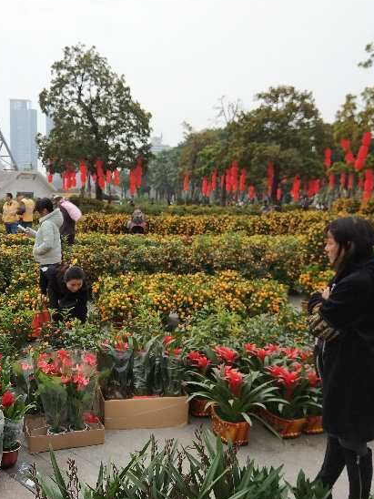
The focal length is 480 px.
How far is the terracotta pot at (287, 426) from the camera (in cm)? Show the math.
Edge pixels: (262, 416), (306, 424)
Real size ~ 34.6 cm
Size in the image = sqrt((306 - 262)**2 + (424 - 416)**2) = 45 px
Depth = focal length * real size / size in the image = 480 * 34.6 / 45 = 369.1 cm
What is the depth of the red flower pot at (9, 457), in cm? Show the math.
Edge pixels: (9, 449), (9, 469)
Real size ~ 13.5 cm
Size in the image = 469 - 449 = 20 px
Depth = focal length * real size / size in the image = 480 * 13.5 / 20 = 324.0 cm
